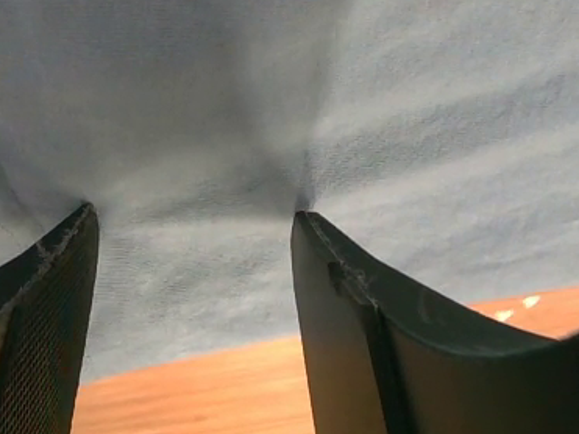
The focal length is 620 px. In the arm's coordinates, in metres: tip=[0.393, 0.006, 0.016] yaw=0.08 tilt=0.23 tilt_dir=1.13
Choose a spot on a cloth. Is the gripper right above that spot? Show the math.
Cloth: pixel (198, 2)
Where the gripper would land: (196, 205)
Gap right in the picture ≈ 0.001 m
Gap up in the picture ≈ 0.057 m
Picture right, in the arm's axes = (cos(yaw), sin(yaw)) = (cos(0.08), sin(0.08)) = (0.997, 0.080)
Picture up, in the arm's axes = (-sin(yaw), cos(yaw)) = (-0.080, 0.997)
Move = gap right · picture right + gap up · picture up = 0.001 · (0.997, 0.080) + 0.057 · (-0.080, 0.997) = (-0.004, 0.057) m
New position = tip + move = (0.393, 0.006) + (-0.004, 0.057) = (0.389, 0.063) m
Length of the move = √((-0.004)² + 0.057²) = 0.057 m
Lined up (within 0.02 m)? 0.057 ≥ 0.02, so no
